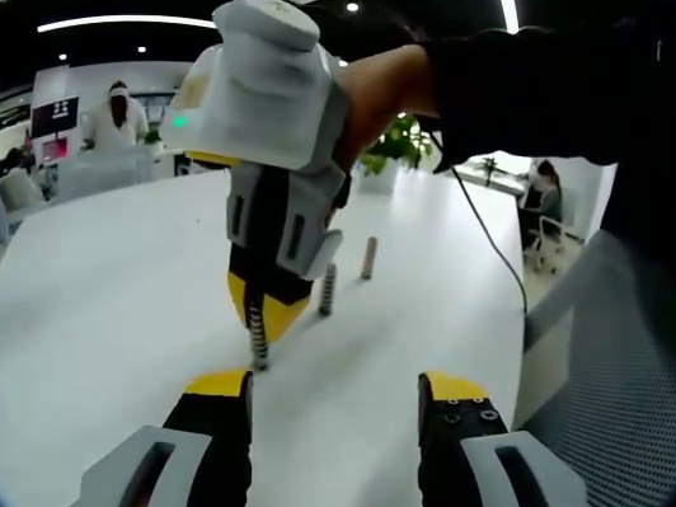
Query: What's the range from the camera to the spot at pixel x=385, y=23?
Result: approximately 114 in
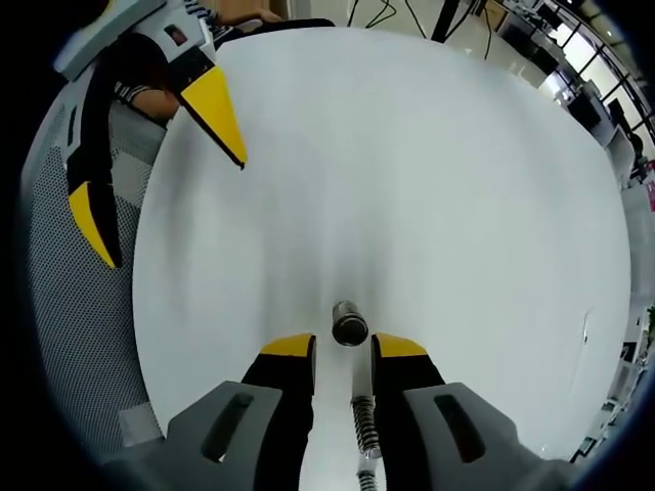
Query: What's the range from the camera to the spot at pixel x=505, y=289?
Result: approximately 6 in
